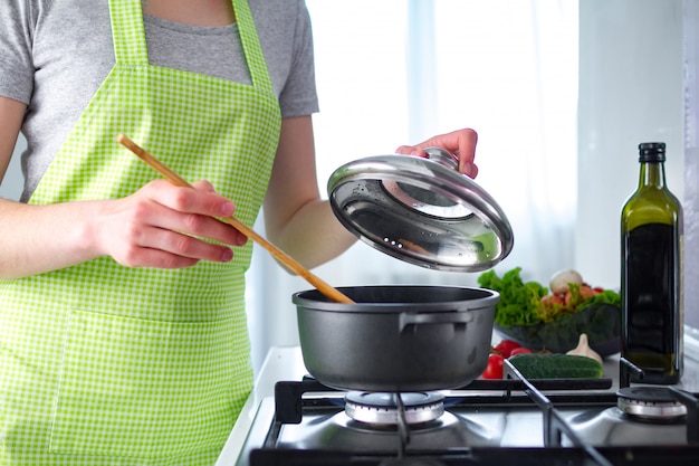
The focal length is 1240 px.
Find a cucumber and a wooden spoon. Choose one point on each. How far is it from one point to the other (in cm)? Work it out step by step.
Cucumber: pixel (556, 367), depth ≈ 153.2 cm
Wooden spoon: pixel (239, 226), depth ≈ 128.6 cm
Difference in the image plane ≈ 40.7 cm
Depth difference = 153.2 - 128.6 = 24.6 cm
Straight-line distance = √(difference in the image plane² + depth difference²) = √(40.7² + 24.6²) = 47.6 cm
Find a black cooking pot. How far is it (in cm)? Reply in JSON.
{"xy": [398, 338], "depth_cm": 123.3}
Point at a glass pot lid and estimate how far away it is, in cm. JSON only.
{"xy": [421, 210], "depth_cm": 140.1}
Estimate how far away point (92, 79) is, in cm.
159.1
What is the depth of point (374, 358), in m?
1.244
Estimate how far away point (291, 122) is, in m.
1.911
